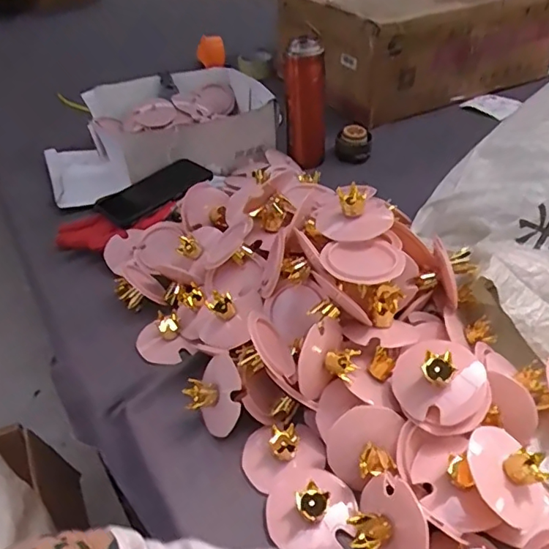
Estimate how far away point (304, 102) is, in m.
0.87
